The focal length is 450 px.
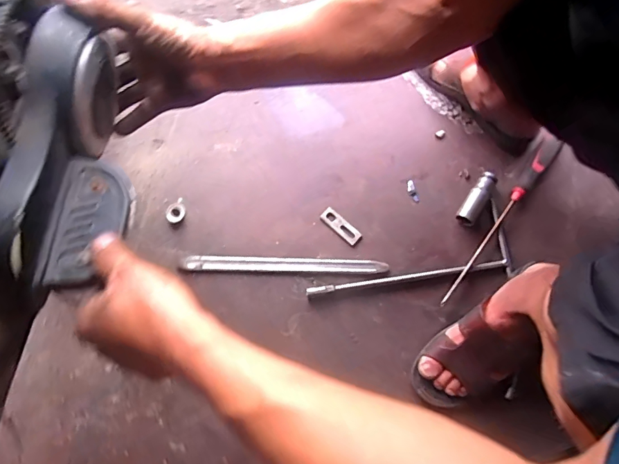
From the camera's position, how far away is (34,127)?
345 millimetres

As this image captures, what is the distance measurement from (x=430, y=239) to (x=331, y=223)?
142 millimetres

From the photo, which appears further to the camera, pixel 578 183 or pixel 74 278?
pixel 578 183

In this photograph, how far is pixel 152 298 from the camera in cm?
28.8

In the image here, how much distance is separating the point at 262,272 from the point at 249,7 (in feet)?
1.479

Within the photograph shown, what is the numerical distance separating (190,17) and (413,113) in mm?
400

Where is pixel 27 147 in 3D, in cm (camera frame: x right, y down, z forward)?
(-21.2, -6.3, 33.9)

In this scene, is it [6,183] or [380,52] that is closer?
[6,183]

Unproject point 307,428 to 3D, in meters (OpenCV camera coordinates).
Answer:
(-0.001, 0.097, 0.222)

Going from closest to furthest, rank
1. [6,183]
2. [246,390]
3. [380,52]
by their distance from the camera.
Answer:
[246,390] < [6,183] < [380,52]

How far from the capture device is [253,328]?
0.609 m

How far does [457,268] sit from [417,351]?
126 mm

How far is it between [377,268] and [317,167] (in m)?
0.173

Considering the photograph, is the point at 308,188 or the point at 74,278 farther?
the point at 308,188

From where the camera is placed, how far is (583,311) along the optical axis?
248mm

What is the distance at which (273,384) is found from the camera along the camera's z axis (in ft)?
0.793

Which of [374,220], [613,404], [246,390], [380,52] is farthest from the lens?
[374,220]

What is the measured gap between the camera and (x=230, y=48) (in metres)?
0.391

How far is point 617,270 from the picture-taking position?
248 millimetres

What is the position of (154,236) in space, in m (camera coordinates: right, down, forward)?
(-0.220, 0.006, 0.641)

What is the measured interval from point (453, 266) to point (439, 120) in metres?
0.223

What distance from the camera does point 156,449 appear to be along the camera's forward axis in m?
0.580

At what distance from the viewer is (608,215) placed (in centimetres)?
64.6
